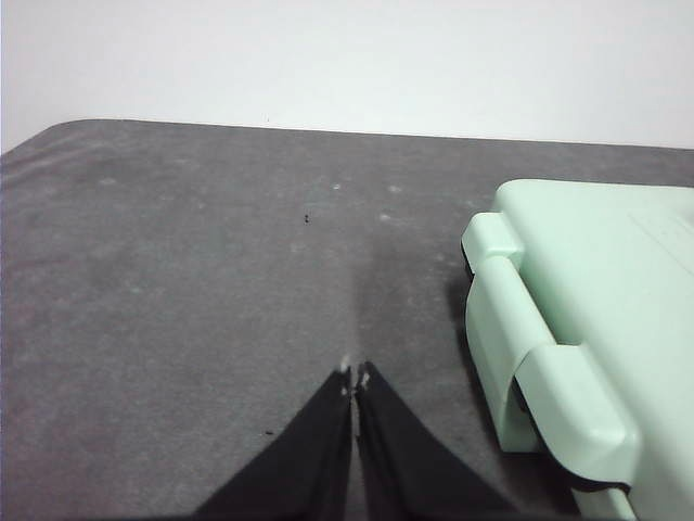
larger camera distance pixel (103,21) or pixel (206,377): pixel (103,21)
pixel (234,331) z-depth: 0.319 metres
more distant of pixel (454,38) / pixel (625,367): pixel (454,38)
